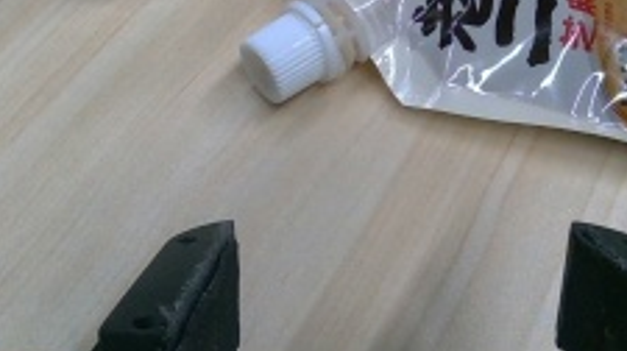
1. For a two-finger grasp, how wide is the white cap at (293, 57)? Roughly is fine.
2 centimetres
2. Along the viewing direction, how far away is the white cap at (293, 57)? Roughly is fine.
14 centimetres
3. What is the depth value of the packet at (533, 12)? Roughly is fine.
15 centimetres
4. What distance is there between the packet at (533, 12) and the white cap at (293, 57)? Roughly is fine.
6 centimetres
